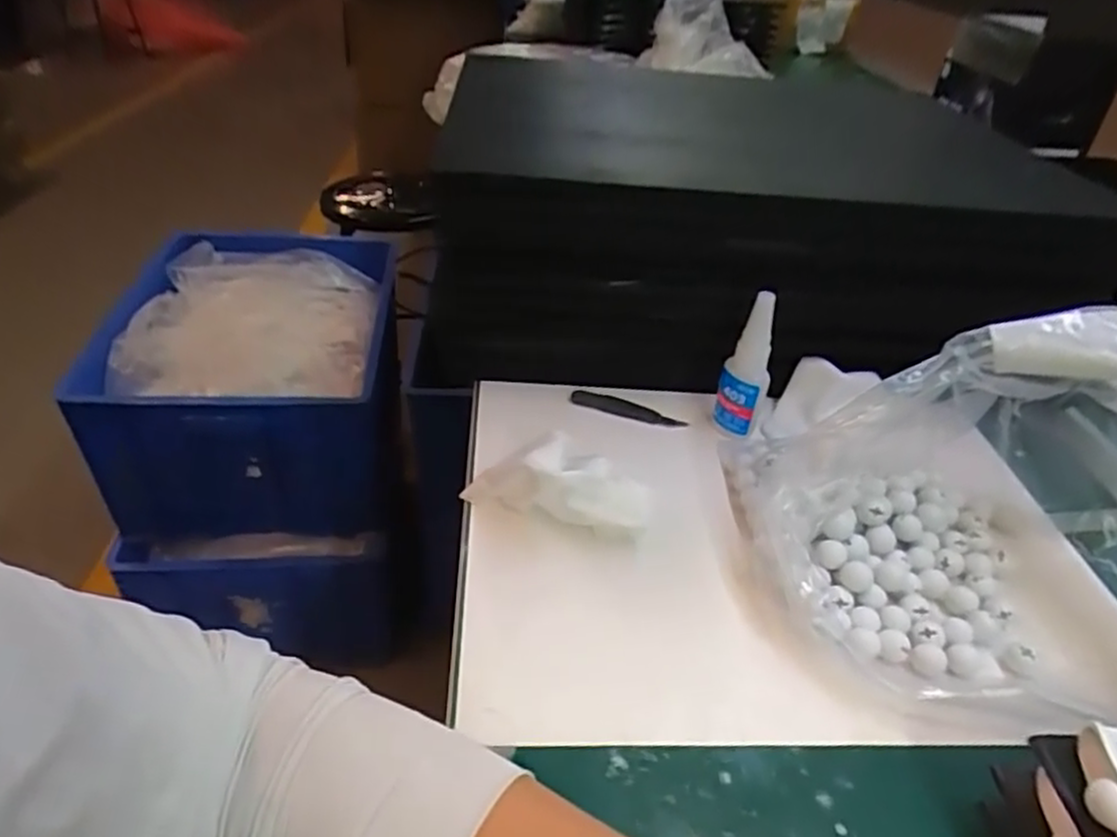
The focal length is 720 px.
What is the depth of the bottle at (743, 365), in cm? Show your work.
Edge pixels: (773, 292), (727, 433)
Physical size parallel to the image plane ≈ 10.2 cm
Size in pixels = √((773 - 727)² + (433 - 292)²) = 148 px
Distance from the camera = focal length × physical size / size in pixels = 720 × 10.2 / 148 = 49.6 cm
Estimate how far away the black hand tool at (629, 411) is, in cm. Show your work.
Edge pixels: (570, 393), (687, 425)
Physical size parallel to the image plane ≈ 8.9 cm
Size in pixels = √((687 - 570)² + (425 - 393)²) = 121 px
Distance from the camera = focal length × physical size / size in pixels = 720 × 8.9 / 121 = 53.0 cm
